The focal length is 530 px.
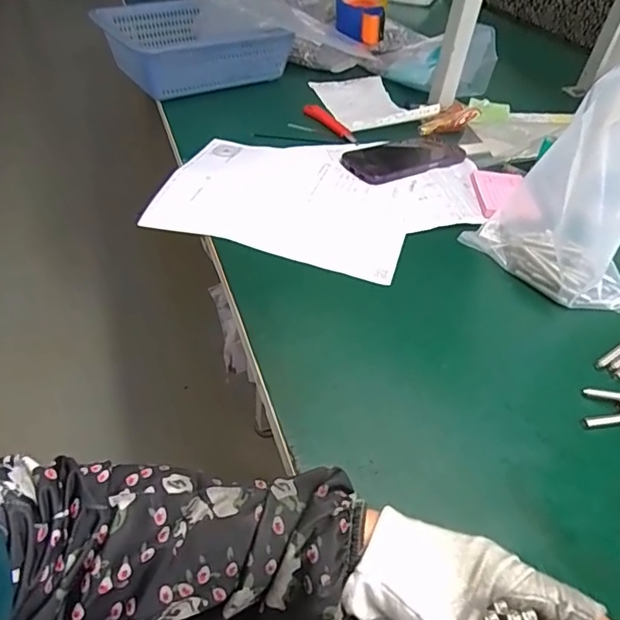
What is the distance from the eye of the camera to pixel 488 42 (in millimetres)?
875

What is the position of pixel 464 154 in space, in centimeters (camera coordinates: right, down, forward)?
(22.2, -22.7, 74.8)

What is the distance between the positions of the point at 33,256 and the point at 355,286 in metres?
1.844

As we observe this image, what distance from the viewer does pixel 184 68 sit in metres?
0.803

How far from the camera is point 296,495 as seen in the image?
0.320 metres

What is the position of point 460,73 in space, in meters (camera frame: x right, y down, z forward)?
(0.256, -0.403, 0.872)

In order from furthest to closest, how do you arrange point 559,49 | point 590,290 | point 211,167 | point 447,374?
point 559,49 → point 211,167 → point 590,290 → point 447,374

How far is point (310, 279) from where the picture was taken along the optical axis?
1.778 feet

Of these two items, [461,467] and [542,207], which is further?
[542,207]

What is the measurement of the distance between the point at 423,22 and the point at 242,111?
35.63 inches

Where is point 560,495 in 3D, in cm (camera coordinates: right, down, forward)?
(18.2, 13.3, 39.9)

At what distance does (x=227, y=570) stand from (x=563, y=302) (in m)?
0.417

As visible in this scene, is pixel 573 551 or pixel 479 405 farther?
pixel 479 405

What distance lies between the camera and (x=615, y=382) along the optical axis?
0.478 meters

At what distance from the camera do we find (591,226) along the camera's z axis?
0.523 meters

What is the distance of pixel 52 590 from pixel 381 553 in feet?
0.572

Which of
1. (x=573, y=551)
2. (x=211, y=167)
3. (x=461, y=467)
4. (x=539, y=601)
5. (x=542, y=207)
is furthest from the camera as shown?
(x=211, y=167)

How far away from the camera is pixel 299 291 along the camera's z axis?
535mm

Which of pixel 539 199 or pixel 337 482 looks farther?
pixel 539 199

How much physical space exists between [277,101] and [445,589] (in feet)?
2.798

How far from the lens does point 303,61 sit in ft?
3.274

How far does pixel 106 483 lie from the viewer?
1.025 feet

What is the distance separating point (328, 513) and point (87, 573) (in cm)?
13.3
